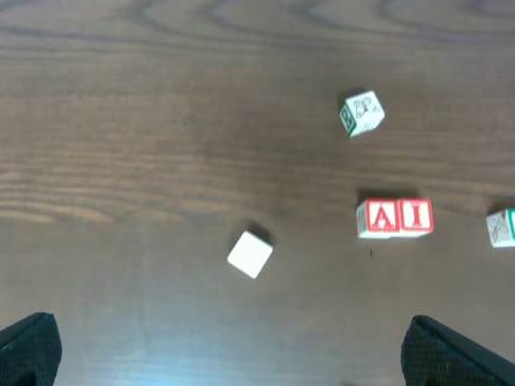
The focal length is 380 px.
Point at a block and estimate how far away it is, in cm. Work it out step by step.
Position in the image: (249, 256)
Opposite edges: (240, 270), (259, 239)
Span in the image = sqrt((259 - 240)^2 + (270 - 239)^2) = 36 px
True span ≈ 3.3 cm
Distance from the camera = focal length * true span / span in the image = 380 * 3.3 / 36 = 34.8 cm
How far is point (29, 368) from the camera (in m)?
0.082
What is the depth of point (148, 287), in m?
0.360
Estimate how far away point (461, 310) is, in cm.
34.6
